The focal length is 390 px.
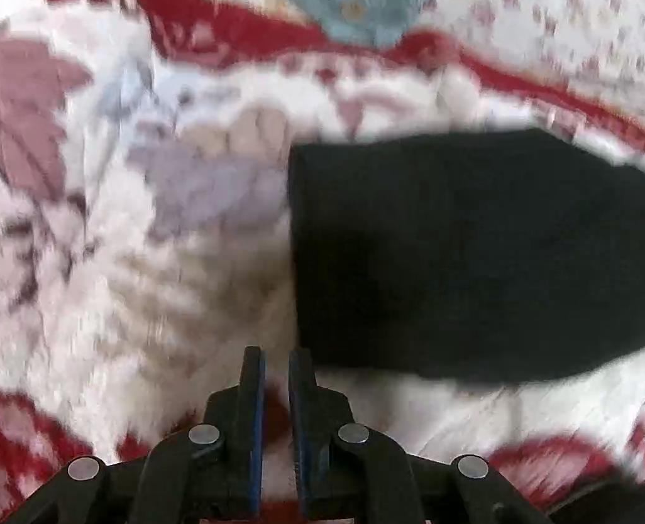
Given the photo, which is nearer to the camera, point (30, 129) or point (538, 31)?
point (30, 129)

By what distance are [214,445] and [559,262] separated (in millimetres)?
188

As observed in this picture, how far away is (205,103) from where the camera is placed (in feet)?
0.881

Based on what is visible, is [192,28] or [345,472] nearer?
[345,472]

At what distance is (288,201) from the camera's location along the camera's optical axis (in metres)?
0.204

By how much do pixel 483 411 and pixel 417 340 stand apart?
1.84 inches

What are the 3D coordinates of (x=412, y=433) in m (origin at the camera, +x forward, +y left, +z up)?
(0.151, -0.040, -0.072)

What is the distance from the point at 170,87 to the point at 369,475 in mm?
315

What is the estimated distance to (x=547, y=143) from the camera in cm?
22.3

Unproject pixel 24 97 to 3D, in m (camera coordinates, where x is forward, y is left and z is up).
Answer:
(0.170, 0.179, 0.105)

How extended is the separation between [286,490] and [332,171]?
152 millimetres

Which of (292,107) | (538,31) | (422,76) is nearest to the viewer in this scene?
(292,107)

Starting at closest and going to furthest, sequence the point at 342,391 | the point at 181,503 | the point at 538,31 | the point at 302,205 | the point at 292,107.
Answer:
the point at 181,503 → the point at 342,391 → the point at 302,205 → the point at 292,107 → the point at 538,31

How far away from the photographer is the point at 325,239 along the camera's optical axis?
0.180 metres

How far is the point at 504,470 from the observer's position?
0.460 ft

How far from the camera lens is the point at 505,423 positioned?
14.9 centimetres

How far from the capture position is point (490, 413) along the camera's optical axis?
6.06 inches

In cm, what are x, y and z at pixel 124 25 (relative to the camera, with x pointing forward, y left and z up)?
(24.5, 15.5, 19.8)

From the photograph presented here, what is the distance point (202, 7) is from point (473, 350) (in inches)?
15.91

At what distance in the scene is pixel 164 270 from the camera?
17.8cm

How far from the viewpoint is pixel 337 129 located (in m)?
0.252

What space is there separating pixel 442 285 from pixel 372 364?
47 mm

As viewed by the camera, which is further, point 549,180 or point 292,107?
point 292,107
